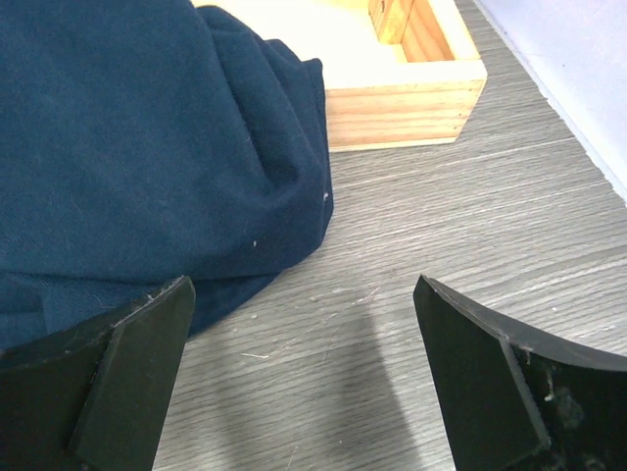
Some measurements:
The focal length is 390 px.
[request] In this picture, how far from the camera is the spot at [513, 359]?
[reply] 79 mm.
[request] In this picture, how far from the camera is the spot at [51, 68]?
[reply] 140 mm.
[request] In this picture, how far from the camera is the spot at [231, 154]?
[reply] 158 mm.
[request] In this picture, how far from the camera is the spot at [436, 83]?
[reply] 215 mm.
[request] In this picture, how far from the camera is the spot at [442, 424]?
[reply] 177 mm.
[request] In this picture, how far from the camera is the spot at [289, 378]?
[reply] 184 mm.
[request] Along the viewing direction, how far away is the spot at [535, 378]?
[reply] 71 mm.
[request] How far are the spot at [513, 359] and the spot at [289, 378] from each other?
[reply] 124 mm.
